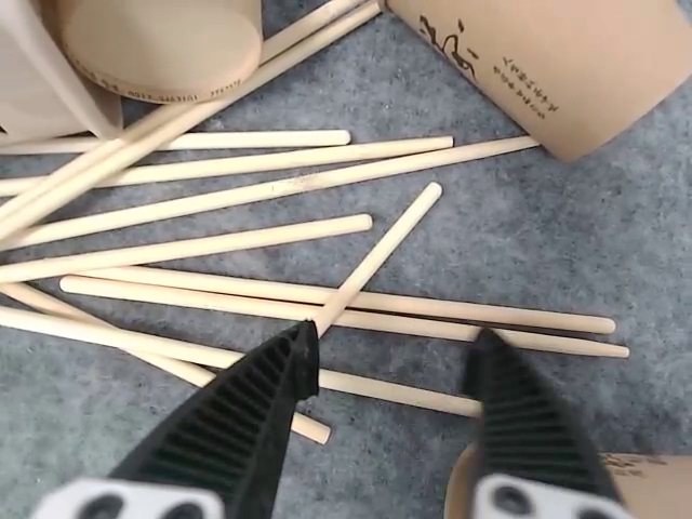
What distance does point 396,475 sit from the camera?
15.9 centimetres

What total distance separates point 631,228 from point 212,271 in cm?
15.4

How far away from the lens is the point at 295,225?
0.556ft

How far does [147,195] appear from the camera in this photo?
0.170 metres

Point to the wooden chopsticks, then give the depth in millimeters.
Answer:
[282, 186], 172 millimeters

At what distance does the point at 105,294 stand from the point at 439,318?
112mm

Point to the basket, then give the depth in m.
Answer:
(162, 43), 0.138 m

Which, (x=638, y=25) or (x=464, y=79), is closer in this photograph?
(x=638, y=25)

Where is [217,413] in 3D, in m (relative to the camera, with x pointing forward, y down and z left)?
(0.093, 0.031, 0.023)

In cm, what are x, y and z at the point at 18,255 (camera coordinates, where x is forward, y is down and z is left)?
(16.1, 0.1, 10.5)

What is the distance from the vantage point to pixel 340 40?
19.0 centimetres

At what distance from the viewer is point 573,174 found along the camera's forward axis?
0.186m

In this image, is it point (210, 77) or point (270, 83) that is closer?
point (210, 77)

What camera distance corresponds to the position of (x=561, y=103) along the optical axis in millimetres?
155

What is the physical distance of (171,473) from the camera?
0.080 m

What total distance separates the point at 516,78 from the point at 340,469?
0.137m

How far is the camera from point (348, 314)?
0.543 feet

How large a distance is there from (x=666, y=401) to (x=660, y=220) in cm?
6.6

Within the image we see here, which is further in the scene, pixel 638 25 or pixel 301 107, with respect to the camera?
pixel 301 107
